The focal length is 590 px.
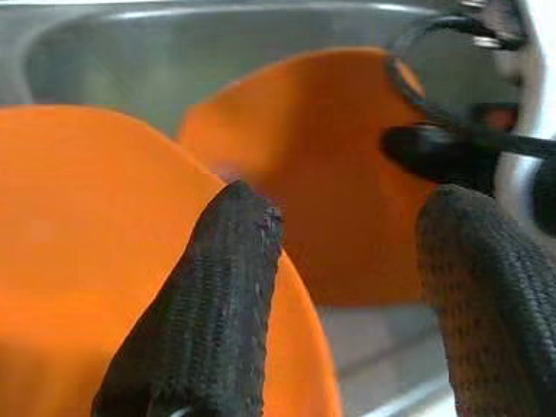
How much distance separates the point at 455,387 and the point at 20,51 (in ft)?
1.227

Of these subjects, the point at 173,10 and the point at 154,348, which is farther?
the point at 173,10

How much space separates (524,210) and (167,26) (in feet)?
1.150

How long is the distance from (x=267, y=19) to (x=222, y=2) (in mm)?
49

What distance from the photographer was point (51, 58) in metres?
0.403

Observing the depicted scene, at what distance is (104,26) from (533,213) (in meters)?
0.347

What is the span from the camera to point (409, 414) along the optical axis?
0.655 ft

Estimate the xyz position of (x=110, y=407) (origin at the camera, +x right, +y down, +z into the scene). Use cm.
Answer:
(-1.8, 2.1, 6.3)

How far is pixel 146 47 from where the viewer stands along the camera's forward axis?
1.558ft

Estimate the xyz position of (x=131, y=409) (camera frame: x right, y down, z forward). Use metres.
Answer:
(-0.015, 0.021, 0.062)

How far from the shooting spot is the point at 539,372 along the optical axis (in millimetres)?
62

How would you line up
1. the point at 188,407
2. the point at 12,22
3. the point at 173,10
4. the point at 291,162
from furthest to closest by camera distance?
the point at 173,10
the point at 12,22
the point at 291,162
the point at 188,407

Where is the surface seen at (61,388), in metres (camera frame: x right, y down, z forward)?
(-0.065, 0.054, 0.180)

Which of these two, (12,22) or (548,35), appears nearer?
(548,35)

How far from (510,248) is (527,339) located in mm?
15

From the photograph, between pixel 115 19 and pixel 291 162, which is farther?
pixel 115 19

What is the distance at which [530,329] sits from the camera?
0.065m

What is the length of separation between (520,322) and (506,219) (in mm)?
21

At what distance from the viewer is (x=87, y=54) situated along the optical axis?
0.434 m

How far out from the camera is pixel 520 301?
67mm

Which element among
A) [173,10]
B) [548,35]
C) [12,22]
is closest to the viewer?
[548,35]

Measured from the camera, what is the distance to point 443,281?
8.6 cm

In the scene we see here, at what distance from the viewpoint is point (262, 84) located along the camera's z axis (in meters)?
0.323
